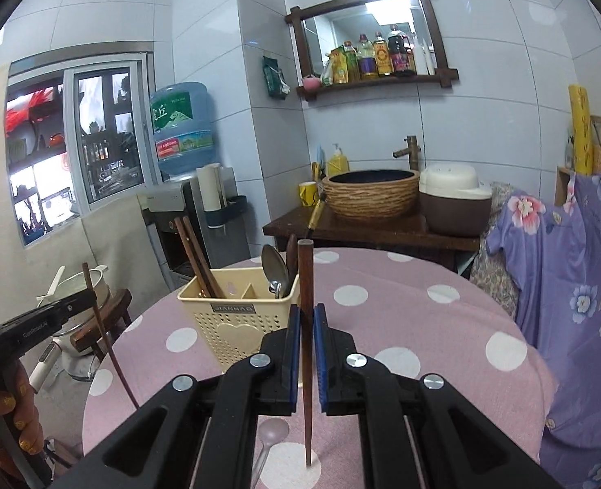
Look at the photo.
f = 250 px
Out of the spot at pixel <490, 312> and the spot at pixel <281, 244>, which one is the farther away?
The spot at pixel <281, 244>.
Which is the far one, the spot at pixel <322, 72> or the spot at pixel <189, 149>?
The spot at pixel <322, 72>.
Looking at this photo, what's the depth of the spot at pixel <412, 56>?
29.3 inches.
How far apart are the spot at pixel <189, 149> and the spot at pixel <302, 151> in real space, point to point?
22.4 inches.
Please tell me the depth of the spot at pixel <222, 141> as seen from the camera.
40.1 inches.
